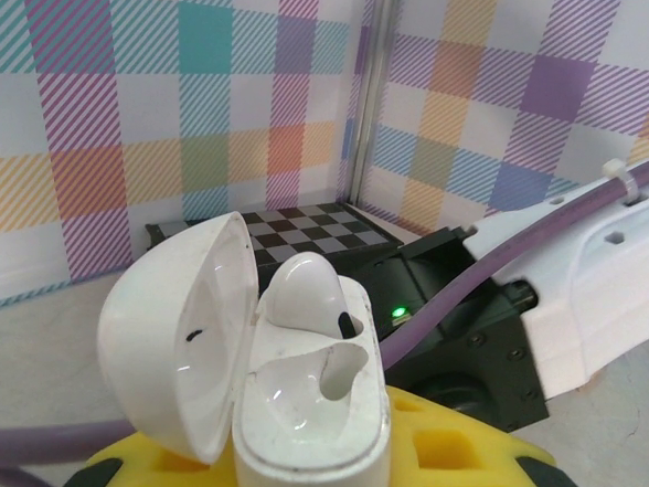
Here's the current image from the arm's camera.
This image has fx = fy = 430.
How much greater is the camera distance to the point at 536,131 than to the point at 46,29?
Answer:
27.5 centimetres
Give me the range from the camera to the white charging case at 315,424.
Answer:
5.5 centimetres
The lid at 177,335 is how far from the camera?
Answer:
4.9 centimetres
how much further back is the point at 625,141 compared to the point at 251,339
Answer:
58.5 centimetres
